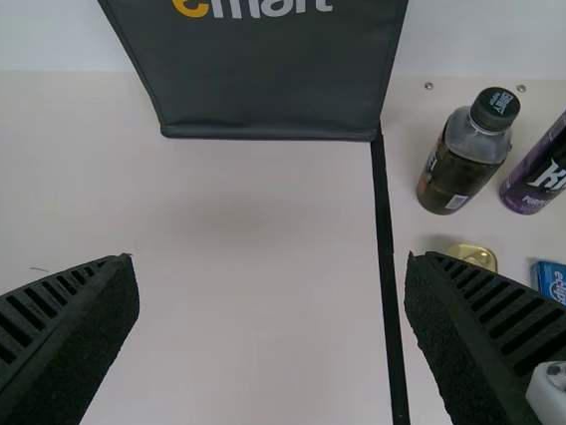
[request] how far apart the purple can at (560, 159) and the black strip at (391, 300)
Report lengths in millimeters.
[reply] My estimate is 230 millimeters.
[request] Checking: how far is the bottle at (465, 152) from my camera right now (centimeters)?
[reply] The depth is 39 centimeters.
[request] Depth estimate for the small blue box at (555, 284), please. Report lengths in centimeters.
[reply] 43 centimeters.
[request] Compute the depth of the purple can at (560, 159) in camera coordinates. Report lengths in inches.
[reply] Around 16 inches.
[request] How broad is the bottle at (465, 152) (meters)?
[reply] 0.07 meters or so.
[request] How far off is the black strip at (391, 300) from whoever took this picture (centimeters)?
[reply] The camera is 45 centimeters from the black strip at (391, 300).
